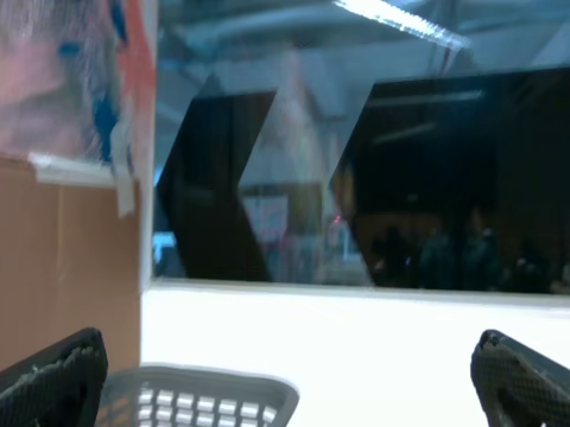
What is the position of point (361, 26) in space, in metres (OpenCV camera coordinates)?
(0.157, -0.384, 0.789)

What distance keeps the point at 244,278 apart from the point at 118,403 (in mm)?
349

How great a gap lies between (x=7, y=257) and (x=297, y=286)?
0.51 meters

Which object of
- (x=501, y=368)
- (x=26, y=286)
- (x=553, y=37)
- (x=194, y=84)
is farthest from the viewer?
(x=194, y=84)

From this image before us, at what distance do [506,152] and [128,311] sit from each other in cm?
82.1

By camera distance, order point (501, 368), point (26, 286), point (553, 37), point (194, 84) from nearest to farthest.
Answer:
1. point (501, 368)
2. point (26, 286)
3. point (553, 37)
4. point (194, 84)

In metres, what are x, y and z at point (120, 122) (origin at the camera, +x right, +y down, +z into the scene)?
(-0.340, -0.188, 0.795)

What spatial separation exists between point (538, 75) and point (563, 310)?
1.401 ft

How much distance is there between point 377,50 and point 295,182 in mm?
314

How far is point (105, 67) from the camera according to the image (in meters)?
0.75

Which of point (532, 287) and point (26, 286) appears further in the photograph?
point (532, 287)

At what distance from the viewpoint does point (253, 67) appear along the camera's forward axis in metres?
0.85

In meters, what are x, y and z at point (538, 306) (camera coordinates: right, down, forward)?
(0.450, 0.166, 0.676)

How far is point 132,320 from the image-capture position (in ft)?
2.71

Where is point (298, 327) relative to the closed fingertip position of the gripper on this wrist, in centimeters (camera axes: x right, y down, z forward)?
(2.8, 19.6, 67.9)

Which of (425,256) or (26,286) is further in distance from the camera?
(425,256)

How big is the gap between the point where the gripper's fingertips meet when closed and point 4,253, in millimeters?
618

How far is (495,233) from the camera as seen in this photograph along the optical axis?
725 millimetres

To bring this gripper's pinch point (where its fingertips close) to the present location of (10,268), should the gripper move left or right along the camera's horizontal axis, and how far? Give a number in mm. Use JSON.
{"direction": "left", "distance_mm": 405}

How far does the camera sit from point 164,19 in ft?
2.97

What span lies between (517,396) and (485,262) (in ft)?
2.40

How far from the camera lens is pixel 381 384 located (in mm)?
727

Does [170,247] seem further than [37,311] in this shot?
Yes

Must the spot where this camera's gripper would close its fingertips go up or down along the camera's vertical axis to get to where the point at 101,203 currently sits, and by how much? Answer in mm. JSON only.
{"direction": "up", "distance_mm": 53}

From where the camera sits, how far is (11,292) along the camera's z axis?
1.856 ft

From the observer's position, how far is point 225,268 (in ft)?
2.81

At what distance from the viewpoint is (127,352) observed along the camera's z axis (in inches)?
31.82
